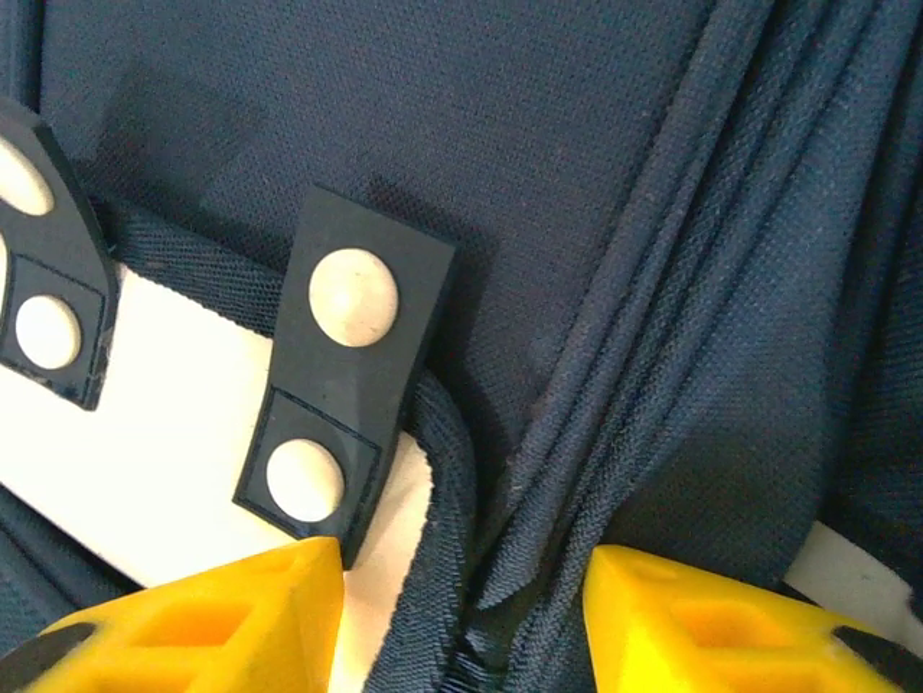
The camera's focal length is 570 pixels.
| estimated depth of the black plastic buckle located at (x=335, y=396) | 8.8 centimetres |
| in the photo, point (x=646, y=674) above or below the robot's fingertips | below |
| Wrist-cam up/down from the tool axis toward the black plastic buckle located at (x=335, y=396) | up |
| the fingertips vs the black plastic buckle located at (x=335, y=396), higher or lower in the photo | lower |
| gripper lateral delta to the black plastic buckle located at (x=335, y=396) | left: 2.0 centimetres |
